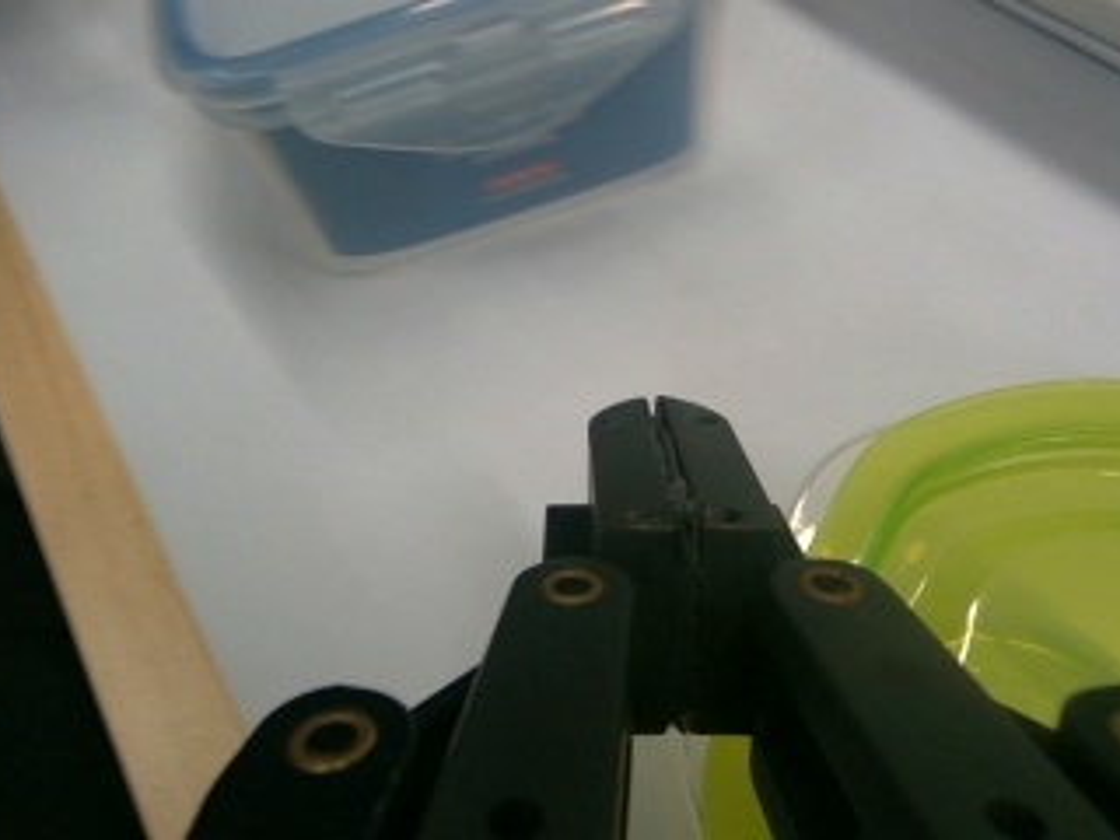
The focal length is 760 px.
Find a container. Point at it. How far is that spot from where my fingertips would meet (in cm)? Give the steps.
Where the fingertips would meet: pixel (647, 463), depth ≈ 11.2 cm
Container: pixel (442, 113), depth ≈ 15.8 cm
Forward = object depth - fingertip depth = 15.8 - 11.2 = 4.6 cm
Right of the fingertips ≈ -3.9 cm
Down from the fingertips ≈ -7.0 cm
Distance = √(forward² + right² + down²) = √(4.6² + (-3.9)² + (-7.0)²) = 9.2 cm
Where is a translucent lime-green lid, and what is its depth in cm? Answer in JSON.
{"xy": [1090, 516], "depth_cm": 14.2}
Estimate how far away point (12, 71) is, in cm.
26.0
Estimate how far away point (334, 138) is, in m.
0.15
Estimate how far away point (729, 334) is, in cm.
18.5
